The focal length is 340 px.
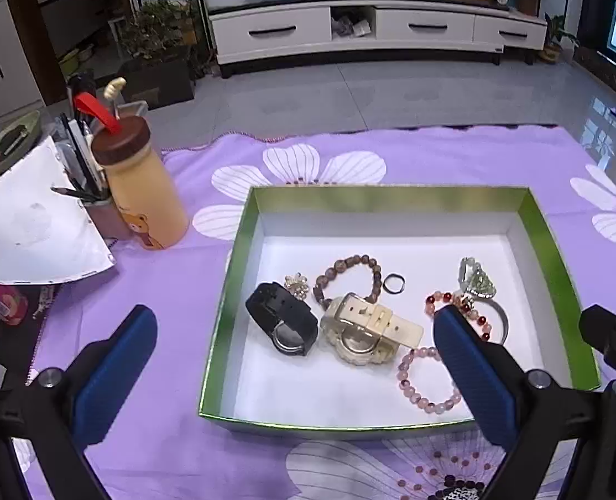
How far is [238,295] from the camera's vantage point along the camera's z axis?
0.268m

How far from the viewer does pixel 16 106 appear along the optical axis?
1720 millimetres

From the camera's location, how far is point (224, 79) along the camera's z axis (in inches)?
63.90

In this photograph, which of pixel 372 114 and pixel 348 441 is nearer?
pixel 348 441

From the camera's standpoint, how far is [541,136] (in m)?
0.453

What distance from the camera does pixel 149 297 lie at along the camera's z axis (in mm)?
319

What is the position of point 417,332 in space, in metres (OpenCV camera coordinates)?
(0.077, 0.060, 0.228)

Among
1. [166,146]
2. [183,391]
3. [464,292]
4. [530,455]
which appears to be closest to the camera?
[530,455]

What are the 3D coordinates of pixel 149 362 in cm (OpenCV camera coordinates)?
(-14.2, 10.7, 27.6)

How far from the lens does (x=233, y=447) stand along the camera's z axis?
231 millimetres

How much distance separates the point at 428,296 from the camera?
303mm

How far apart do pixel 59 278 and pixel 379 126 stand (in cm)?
125.1

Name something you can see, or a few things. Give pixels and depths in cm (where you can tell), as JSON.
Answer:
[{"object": "green-rimmed white box", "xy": [228, 280], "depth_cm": 24.4}, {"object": "brown lid", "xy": [121, 142], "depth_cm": 25.9}, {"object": "gold brooch", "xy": [297, 284]}, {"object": "pink bead bracelet", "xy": [427, 382]}, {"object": "black watch", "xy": [283, 320]}, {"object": "brown bead bracelet", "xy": [346, 272]}]

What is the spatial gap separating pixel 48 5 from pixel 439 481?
3347mm

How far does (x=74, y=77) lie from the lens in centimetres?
32.1

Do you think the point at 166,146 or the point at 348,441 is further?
the point at 166,146

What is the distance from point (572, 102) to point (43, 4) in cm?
386.1

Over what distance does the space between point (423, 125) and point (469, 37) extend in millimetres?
847
